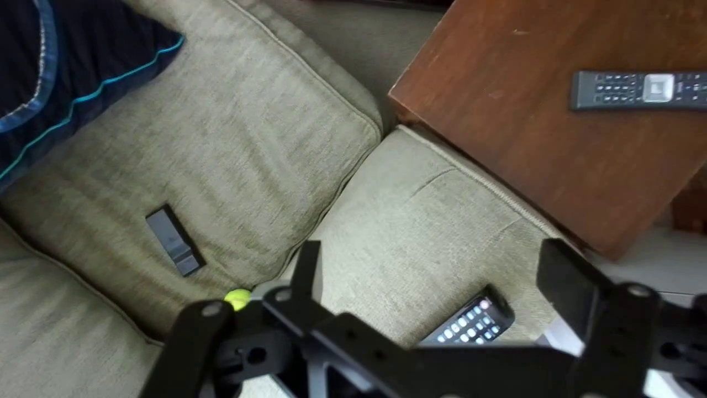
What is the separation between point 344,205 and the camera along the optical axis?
60.1 centimetres

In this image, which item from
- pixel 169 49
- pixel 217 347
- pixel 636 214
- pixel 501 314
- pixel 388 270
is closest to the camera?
pixel 217 347

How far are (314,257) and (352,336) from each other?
0.05 meters

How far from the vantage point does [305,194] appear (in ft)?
2.38

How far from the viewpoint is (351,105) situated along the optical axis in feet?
2.31

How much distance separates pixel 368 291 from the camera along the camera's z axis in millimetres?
478

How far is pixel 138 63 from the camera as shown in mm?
637

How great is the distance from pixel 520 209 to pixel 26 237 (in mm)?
836

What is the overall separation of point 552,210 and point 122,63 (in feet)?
2.19

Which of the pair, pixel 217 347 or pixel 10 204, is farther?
pixel 10 204

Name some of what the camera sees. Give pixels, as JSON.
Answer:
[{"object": "yellow ball", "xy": [237, 299]}]

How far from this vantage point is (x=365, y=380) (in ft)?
0.26

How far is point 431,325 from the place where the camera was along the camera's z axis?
1.488 feet

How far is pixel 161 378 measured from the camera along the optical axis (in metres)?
0.09

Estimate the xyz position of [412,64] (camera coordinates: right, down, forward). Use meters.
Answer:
(0.078, -0.187, 0.553)

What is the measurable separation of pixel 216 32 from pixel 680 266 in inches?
31.48

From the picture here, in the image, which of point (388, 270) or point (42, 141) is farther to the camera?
point (42, 141)

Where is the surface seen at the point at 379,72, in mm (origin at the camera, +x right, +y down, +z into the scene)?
(65, -357, 1115)
